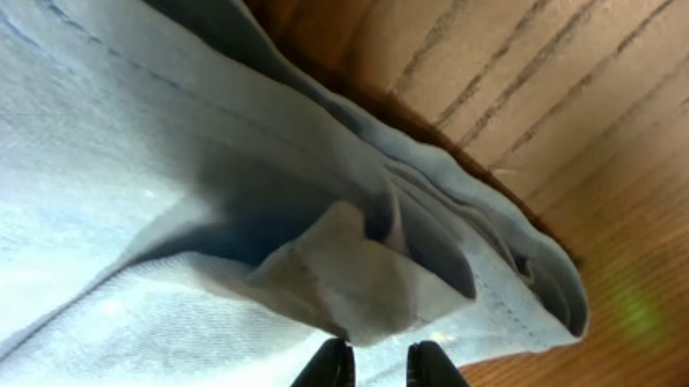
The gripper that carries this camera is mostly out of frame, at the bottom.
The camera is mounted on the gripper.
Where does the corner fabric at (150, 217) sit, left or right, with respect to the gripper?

left

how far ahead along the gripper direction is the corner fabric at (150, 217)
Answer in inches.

1.1 inches

